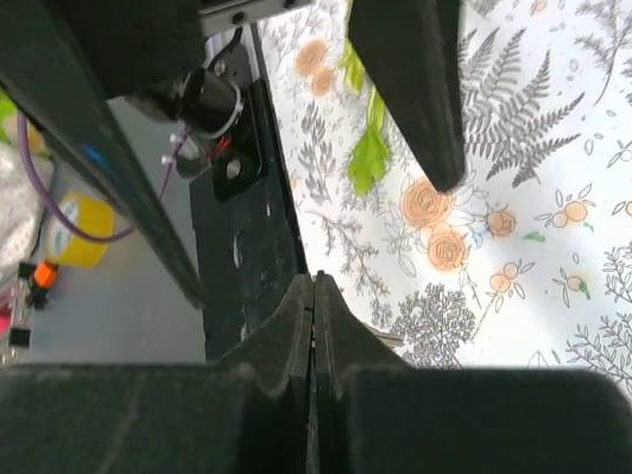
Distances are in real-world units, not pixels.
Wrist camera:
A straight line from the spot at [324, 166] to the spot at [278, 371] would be 13.5 inches long.
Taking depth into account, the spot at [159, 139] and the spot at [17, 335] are 14.5 inches apart.
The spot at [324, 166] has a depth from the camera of 16.1 inches.
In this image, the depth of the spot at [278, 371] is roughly 3.0 inches.
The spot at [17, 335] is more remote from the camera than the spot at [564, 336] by 16.9 inches.
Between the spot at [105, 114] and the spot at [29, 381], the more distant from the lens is the spot at [105, 114].
